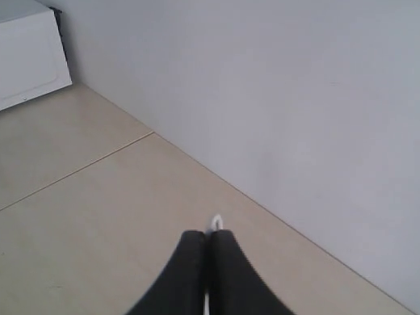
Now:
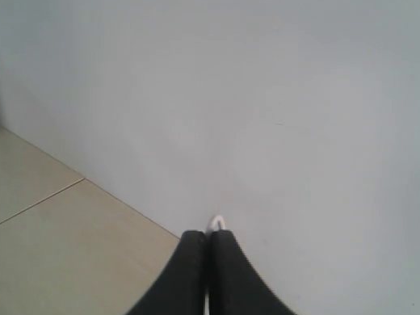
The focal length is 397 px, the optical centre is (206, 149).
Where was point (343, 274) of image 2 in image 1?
[393, 229]
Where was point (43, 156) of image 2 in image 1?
[117, 110]
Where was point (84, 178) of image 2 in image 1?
[153, 131]
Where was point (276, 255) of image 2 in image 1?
[328, 209]
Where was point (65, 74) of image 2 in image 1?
[137, 34]
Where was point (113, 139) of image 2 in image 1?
[179, 96]
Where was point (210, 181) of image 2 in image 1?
[267, 137]
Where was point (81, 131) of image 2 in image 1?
[150, 88]
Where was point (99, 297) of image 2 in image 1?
[166, 236]
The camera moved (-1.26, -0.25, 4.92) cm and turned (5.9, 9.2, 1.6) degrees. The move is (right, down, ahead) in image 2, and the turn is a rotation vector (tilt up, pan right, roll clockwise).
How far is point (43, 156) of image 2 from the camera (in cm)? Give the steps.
Same point in image 1: (117, 110)
Lens distortion: small
Corrected for the turn = (117, 110) rotated by (-5.9, -9.2, -1.6) degrees = (47, 154)
Shift in x = 47 − 43 = 4 px, too small to triangulate
Depth by eye ≈ 110.9 cm
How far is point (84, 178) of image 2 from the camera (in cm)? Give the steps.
Same point in image 1: (153, 131)
Lens distortion: small
Corrected for the turn = (153, 131) rotated by (-5.9, -9.2, -1.6) degrees = (86, 175)
Shift in y = 175 − 178 = -3 px, too small to triangulate
Depth by eye ≈ 103.3 cm
